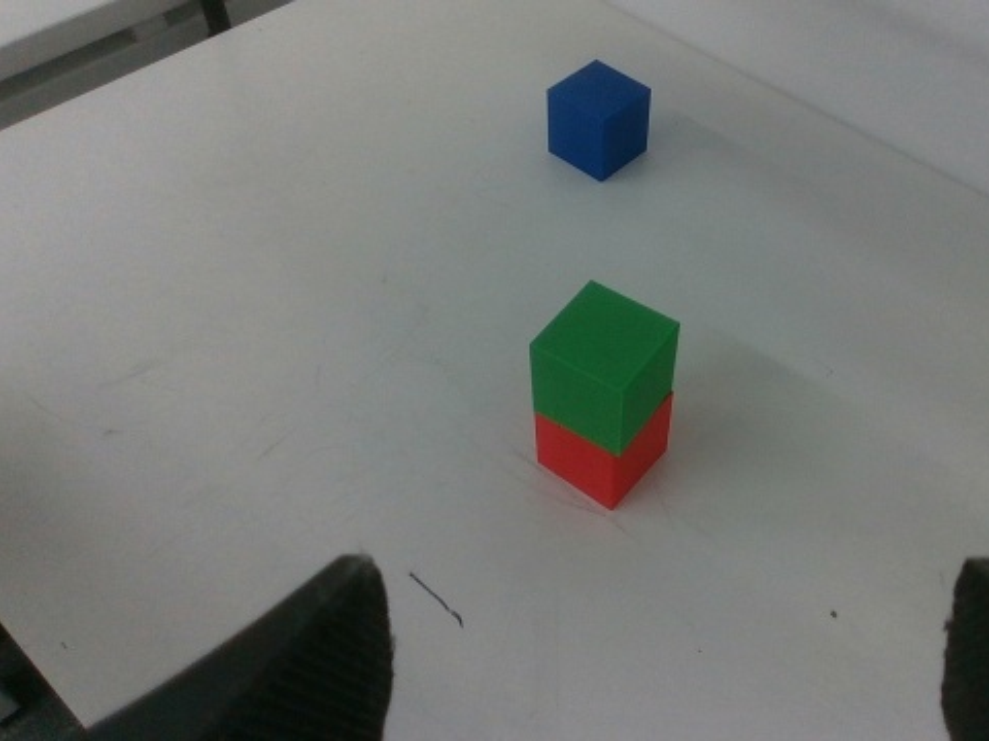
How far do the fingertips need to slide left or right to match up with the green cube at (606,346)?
Left 1.3 cm

